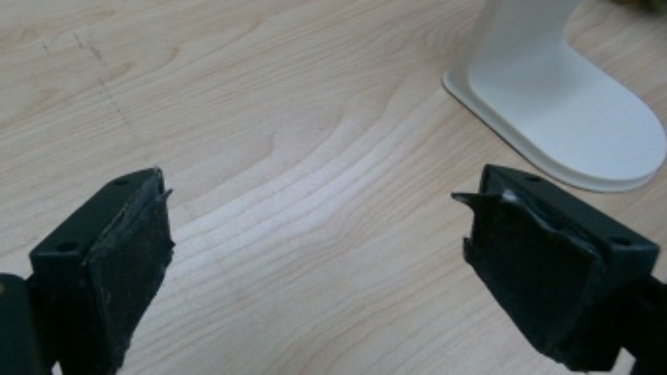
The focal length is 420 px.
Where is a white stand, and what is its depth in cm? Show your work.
Location: (569, 116)
Opposite edges: (488, 3), (664, 157)
Apparent size = sqrt((664 - 488)**2 + (157 - 3)**2) = 234 px
Actual size ~ 14.3 cm
Distance = focal length * actual size / apparent size = 420 * 14.3 / 234 = 25.7 cm
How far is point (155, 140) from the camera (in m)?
0.238
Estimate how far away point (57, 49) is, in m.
0.270
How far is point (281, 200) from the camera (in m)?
0.223
